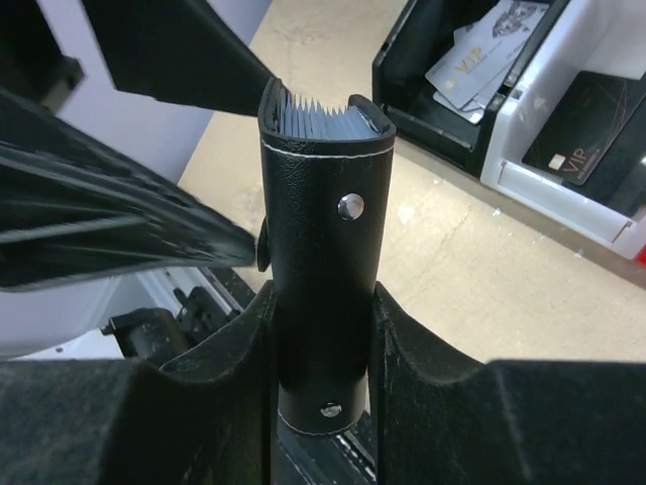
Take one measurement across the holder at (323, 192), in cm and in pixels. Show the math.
Actual span ≈ 10.2 cm
Edges: (293, 427), (329, 109)
Span in the image = √((329 − 293)² + (427 − 109)²) = 320 px
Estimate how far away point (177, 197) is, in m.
0.108
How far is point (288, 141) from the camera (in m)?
0.084
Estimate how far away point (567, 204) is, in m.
0.282
